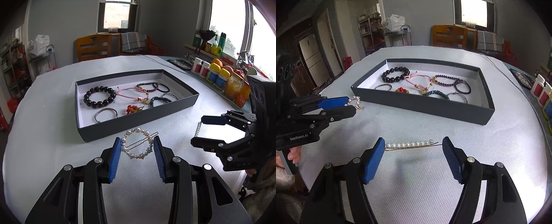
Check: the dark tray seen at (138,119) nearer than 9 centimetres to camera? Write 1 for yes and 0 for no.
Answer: 0
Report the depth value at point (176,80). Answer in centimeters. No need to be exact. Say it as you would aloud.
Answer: Thirty-two centimetres
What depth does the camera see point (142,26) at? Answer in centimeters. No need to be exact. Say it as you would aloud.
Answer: One hundred six centimetres
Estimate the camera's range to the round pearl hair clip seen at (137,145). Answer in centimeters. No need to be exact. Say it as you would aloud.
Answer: Eighteen centimetres
